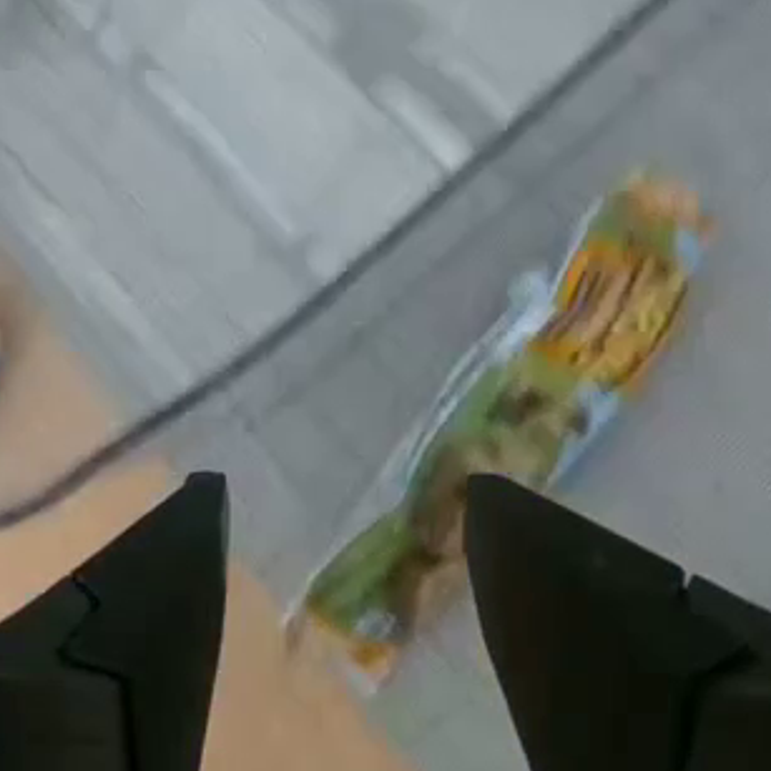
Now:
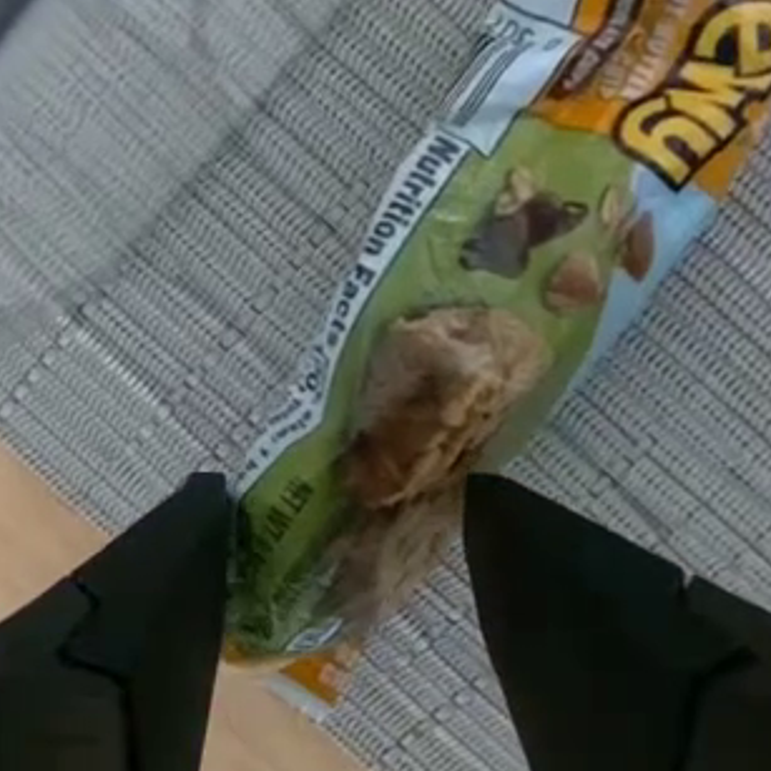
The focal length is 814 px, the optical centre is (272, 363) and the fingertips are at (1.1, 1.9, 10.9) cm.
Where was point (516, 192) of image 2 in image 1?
[519, 385]
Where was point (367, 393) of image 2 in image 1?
[434, 485]
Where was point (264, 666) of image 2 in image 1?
[334, 647]
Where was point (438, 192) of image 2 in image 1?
[477, 380]
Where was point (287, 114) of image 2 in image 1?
[391, 327]
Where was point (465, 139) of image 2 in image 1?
[493, 354]
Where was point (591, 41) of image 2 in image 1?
[564, 312]
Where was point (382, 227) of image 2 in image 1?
[446, 395]
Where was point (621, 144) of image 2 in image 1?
[577, 366]
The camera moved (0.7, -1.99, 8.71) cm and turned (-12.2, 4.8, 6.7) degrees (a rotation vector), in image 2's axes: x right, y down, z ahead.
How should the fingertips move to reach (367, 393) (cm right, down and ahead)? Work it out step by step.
Match in image 1: (434, 485)
Lens distortion: small
Corrected for the turn = (434, 485) rotated by (12.2, -4.8, -6.7) degrees = (366, 295)
Disparity in y = 295 - 393 = -98 px
Pixels from centre = 295 - 363 = -68 px
Depth = (focal length · move down - pixels from centre · move ahead) / disparity = (814 · (-1.99) - (-68) · 8.71) / (-98) = (-1619.86 - (-592.28)) / (-98) = -1027.58 / (-98) = 10.5 cm
Right of the camera = (x - centre x) · depth / focal length = (367 - 272) · 10.5 / 814 = 1.2 cm
Down from the camera = (y - centre y) · depth / focal length = (393 - 363) · 10.5 / 814 = 0.4 cm
Offset = (right, down, depth) - fingertips = (1.2, 0.4, 10.5) - (1.1, 1.9, 10.9) = (0.1, -1.5, -0.4) cm
Between the fingers? maybe
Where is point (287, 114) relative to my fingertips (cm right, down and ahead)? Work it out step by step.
Match in image 1: (391, 327)
Lens distortion: small, but there's too little parallax to triangulate reliably
Depth by eye ≈ 11.8 cm
Right of the camera = (x - centre x) · depth / focal length = (287 - 272) · 11.8 / 814 = 0.2 cm
Down from the camera = (y - centre y) · depth / focal length = (114 - 363) · 11.8 / 814 = -3.6 cm
Offset = (right, down, depth) - fingertips = (0.2, -3.6, 11.8) - (1.1, 1.9, 10.9) = (-0.9, -5.5, 0.9) cm
Between the fingers? no
